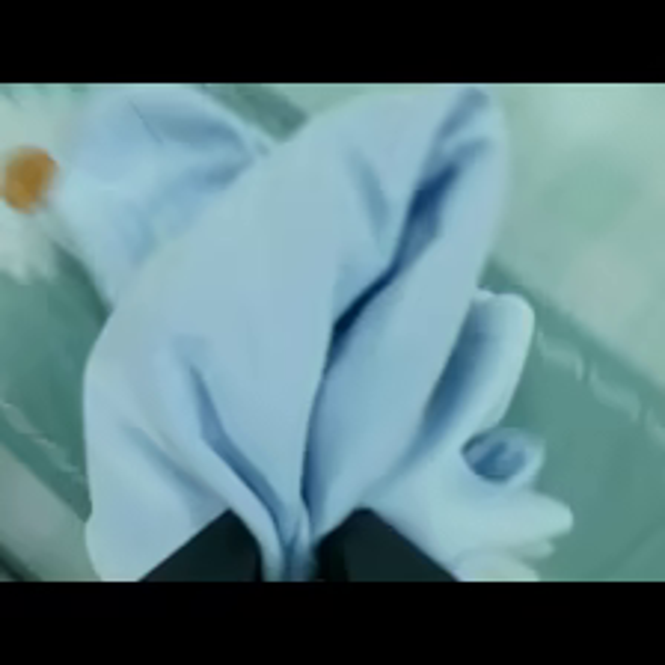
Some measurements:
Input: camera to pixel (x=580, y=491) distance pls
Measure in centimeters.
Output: 35.8
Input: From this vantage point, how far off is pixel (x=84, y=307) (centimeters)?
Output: 39.1
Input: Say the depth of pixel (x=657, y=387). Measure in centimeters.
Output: 34.9
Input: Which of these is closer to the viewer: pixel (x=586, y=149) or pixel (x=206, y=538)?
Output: pixel (x=206, y=538)
